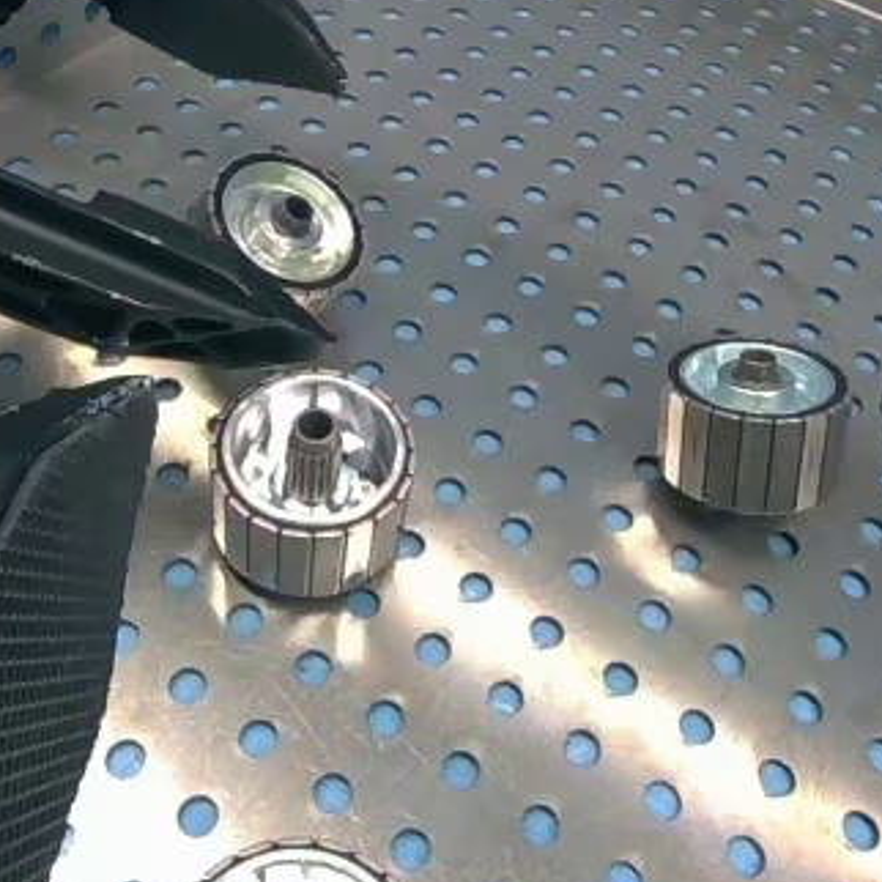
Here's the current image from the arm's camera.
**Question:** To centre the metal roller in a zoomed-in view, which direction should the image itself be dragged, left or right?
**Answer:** left

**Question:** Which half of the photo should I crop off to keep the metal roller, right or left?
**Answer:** left

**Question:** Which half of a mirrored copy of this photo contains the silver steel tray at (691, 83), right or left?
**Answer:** left

